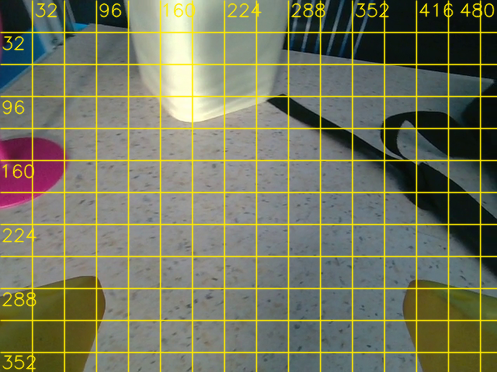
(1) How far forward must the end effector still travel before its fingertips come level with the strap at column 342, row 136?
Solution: about 216 millimetres
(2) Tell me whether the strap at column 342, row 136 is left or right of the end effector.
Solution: right
